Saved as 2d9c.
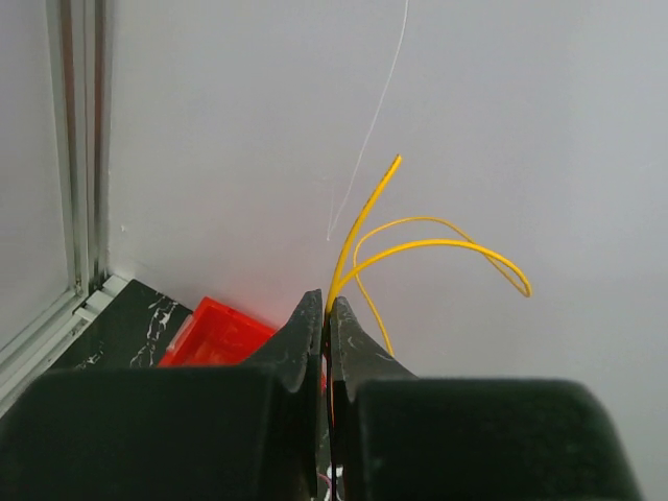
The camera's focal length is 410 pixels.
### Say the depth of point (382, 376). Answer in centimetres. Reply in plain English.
It's about 8.1 cm away.

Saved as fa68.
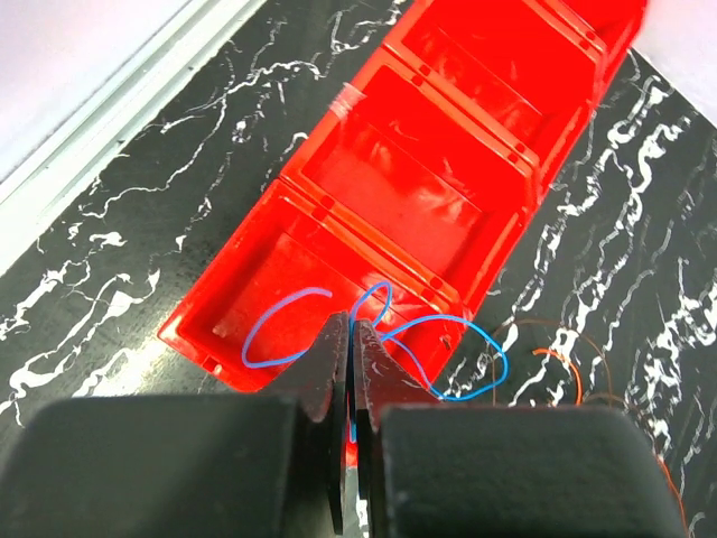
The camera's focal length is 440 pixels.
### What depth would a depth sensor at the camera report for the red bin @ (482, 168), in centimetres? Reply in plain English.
Looks like 33.7 cm.

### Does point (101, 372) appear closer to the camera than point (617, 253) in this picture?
yep

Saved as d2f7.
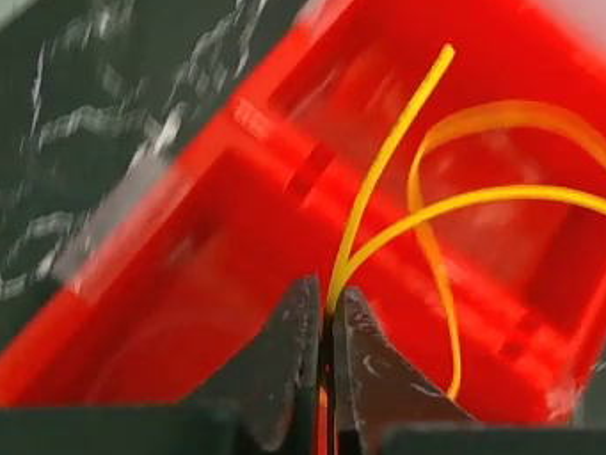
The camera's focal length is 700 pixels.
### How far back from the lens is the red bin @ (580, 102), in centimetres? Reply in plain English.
28.7 cm.

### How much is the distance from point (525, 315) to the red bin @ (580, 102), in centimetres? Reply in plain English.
roughly 11.1 cm

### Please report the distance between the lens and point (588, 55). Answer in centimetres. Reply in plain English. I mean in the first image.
Roughly 22.6 cm.

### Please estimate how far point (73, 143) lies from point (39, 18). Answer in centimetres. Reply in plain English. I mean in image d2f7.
It's about 5.8 cm.

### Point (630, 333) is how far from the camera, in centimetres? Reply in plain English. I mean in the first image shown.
34.1 cm, roughly.

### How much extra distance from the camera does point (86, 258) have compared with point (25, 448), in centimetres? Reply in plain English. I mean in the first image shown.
44.3 cm more distance.

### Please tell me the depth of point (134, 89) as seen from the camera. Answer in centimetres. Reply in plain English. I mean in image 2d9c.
It's about 33.1 cm away.

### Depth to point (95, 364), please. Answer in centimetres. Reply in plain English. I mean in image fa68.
Estimated at 30.6 cm.

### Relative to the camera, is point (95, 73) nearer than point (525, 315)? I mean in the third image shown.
nope

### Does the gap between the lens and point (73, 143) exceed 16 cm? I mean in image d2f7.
yep

